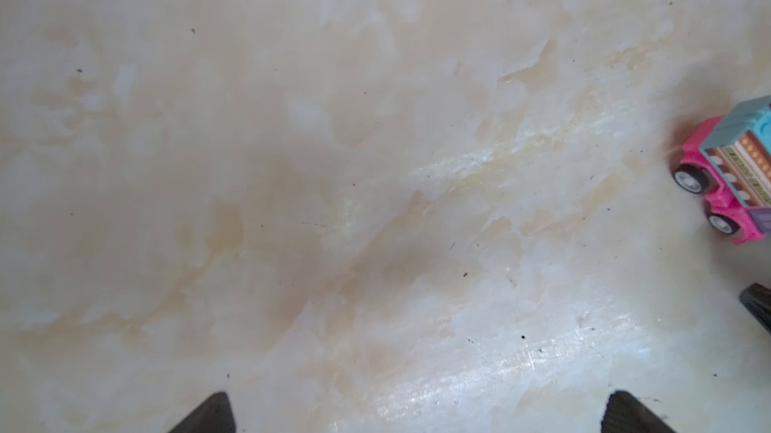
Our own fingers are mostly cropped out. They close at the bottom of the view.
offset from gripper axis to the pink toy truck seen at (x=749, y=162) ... right: 12 centimetres / up: 4 centimetres
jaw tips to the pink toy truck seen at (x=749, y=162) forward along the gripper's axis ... 6 centimetres
